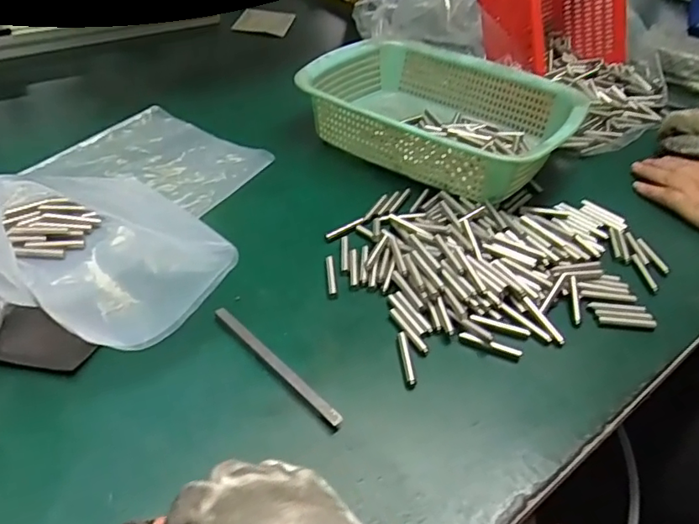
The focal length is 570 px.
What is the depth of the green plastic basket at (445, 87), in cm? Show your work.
Edges: (297, 72), (550, 155)
True span ≈ 30.8 cm
Span in pixels = √((550 − 297)² + (155 − 72)²) = 266 px
Depth = focal length × true span ÷ span in pixels = 570 × 30.8 ÷ 266 = 66.0 cm
